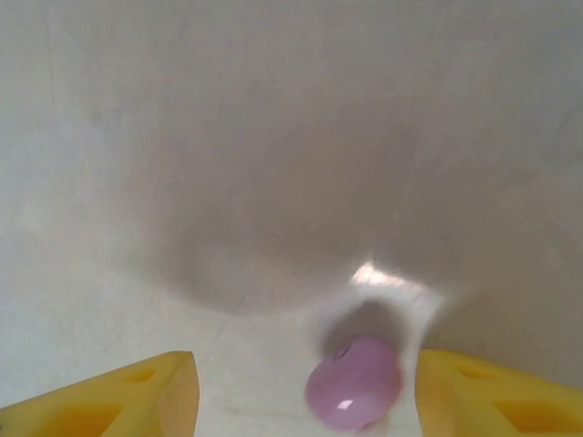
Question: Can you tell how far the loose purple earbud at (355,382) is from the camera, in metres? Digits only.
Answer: 0.089

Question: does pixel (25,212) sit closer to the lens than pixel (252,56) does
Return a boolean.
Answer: False

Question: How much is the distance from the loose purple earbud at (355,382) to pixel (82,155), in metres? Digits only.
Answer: 0.076

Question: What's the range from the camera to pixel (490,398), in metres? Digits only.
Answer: 0.069

